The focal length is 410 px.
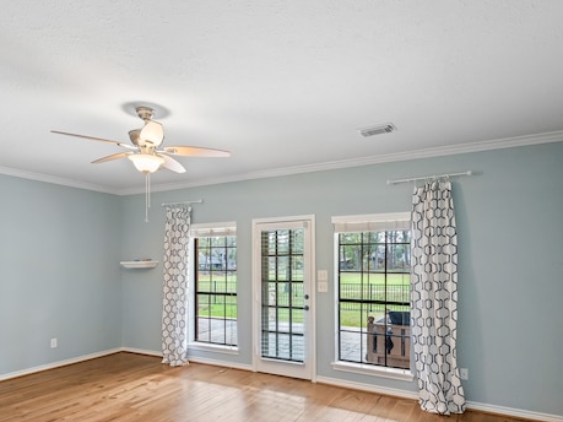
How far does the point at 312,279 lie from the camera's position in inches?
200

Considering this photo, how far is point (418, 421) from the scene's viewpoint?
3803 millimetres

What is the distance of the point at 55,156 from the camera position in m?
4.62

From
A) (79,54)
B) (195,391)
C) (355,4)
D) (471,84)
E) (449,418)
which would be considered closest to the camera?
(355,4)

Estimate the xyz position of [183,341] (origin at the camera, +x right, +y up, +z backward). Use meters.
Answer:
(-1.42, -1.89, -5.84)

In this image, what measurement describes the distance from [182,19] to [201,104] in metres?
1.13

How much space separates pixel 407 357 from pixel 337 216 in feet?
5.85

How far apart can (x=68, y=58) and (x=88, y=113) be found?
0.93 m

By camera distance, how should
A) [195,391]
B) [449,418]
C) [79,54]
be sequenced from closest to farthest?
[79,54], [449,418], [195,391]

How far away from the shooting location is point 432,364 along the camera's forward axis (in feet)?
13.5

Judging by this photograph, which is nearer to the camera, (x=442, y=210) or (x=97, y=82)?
(x=97, y=82)

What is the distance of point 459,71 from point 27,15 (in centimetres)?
241

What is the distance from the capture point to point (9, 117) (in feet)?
11.0

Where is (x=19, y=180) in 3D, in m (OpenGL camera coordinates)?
(-3.51, 0.40, -5.42)

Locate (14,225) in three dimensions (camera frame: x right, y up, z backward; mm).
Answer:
(-3520, -188, -5323)

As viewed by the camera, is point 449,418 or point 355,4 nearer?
point 355,4

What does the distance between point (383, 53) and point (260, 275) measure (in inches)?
147

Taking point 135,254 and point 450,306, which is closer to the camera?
point 450,306

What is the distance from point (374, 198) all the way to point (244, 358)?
9.19ft

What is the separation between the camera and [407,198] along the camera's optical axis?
15.0 feet

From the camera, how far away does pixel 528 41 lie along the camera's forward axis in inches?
87.6

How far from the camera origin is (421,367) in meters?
4.19

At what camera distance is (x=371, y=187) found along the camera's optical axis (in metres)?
4.80
